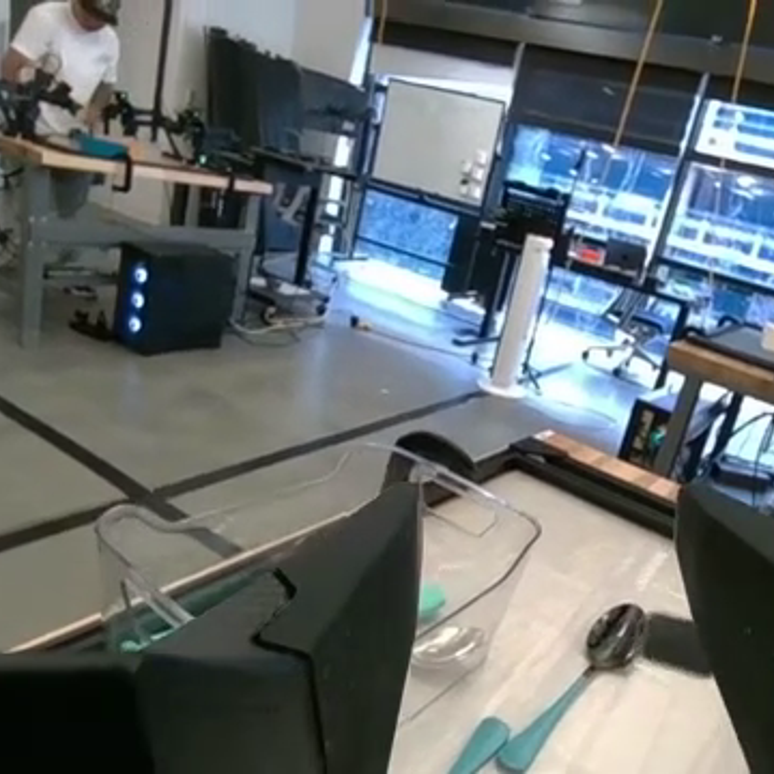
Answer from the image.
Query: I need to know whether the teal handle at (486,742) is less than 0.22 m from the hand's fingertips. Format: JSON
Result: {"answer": false}
